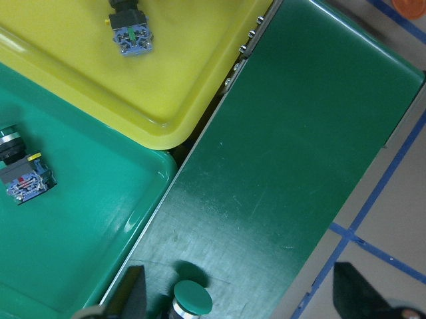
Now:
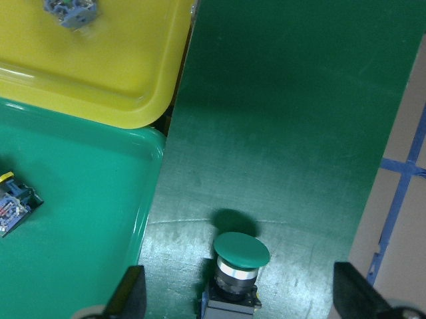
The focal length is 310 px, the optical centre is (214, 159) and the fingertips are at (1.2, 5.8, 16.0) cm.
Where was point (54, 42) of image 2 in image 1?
[109, 62]
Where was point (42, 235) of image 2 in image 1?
[47, 210]
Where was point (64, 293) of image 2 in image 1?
[49, 263]
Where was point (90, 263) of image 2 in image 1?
[79, 244]
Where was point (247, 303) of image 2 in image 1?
out of view
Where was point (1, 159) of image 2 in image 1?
[33, 139]
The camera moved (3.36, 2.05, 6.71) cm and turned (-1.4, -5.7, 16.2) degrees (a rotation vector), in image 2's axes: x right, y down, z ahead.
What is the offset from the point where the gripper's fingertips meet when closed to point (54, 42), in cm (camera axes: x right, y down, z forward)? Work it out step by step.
Match in image 1: (109, 62)
Lens distortion: small
Corrected for the turn = (109, 62) rotated by (1.4, 5.7, -16.2) degrees = (118, 85)
Disparity in x = 118 - 54 = 64 px
Pixels from centre = 118 - 214 = -96 px
Depth = (focal length * move right - pixels from centre * move ahead) / disparity = (310 * 3.36 - (-96) * 6.71) / 64 = (1041.6 - (-644.16)) / 64 = 1685.76 / 64 = 26.3 cm
Right of the camera = (x - centre x) * depth / focal length = (54 - 214) * 26.3 / 310 = -13.6 cm
Down from the camera = (y - centre y) * depth / focal length = (42 - 159) * 26.3 / 310 = -9.9 cm
From the fingertips = (right, down, depth) - fingertips = (-13.6, -9.9, 26.3) - (1.2, 5.8, 16.0) = (-14.8, -15.7, 10.3) cm
Between the fingers? no
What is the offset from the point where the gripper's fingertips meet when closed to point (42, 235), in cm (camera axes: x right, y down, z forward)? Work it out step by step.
Match in image 1: (47, 210)
Lens distortion: small
Corrected for the turn = (47, 210) rotated by (1.4, 5.7, -16.2) degrees = (104, 238)
Disparity in x = 104 - 42 = 62 px
Pixels from centre = 104 - 214 = -110 px
Depth = (focal length * move right - pixels from centre * move ahead) / disparity = (310 * 3.36 - (-110) * 6.71) / 62 = (1041.6 - (-738.1)) / 62 = 1779.7 / 62 = 28.7 cm
Right of the camera = (x - centre x) * depth / focal length = (42 - 214) * 28.7 / 310 = -15.9 cm
Down from the camera = (y - centre y) * depth / focal length = (235 - 159) * 28.7 / 310 = 7.0 cm
From the fingertips = (right, down, depth) - fingertips = (-15.9, 7.0, 28.7) - (1.2, 5.8, 16.0) = (-17.1, 1.2, 12.7) cm
Between the fingers? no
